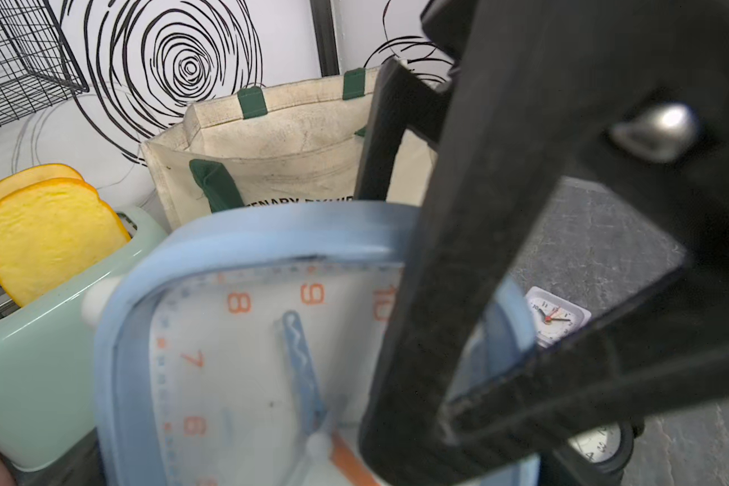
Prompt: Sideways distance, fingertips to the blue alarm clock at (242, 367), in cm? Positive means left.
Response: 2

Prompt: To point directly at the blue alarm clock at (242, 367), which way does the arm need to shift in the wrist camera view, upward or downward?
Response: up

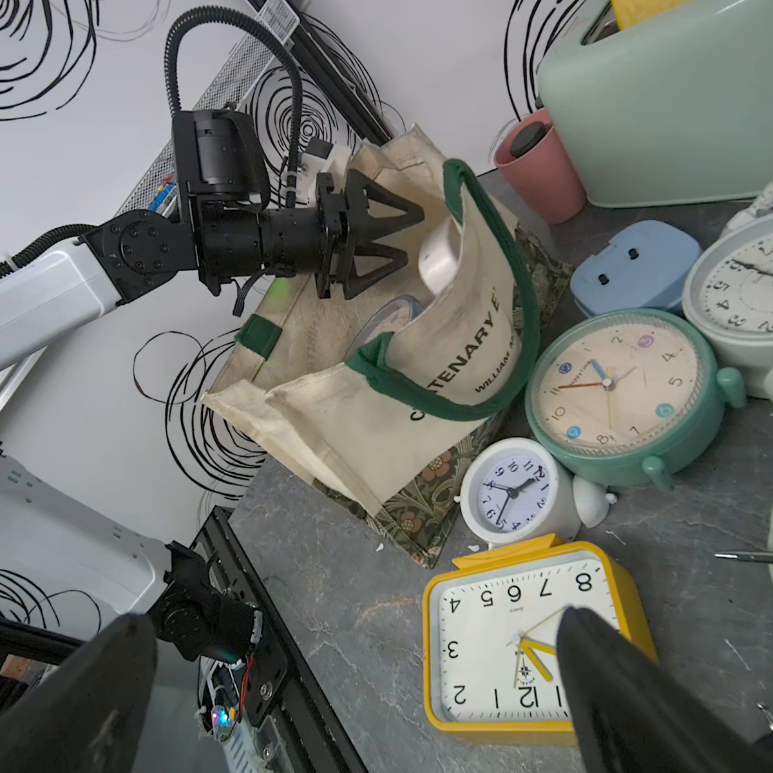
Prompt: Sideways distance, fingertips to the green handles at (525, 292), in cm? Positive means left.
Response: -14

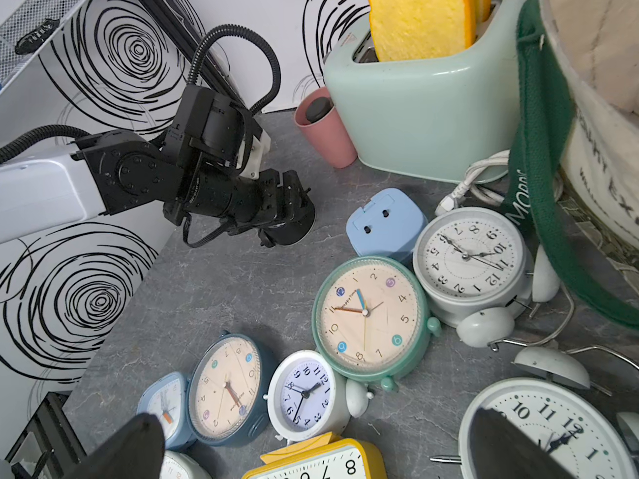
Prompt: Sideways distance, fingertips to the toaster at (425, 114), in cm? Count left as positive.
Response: -11

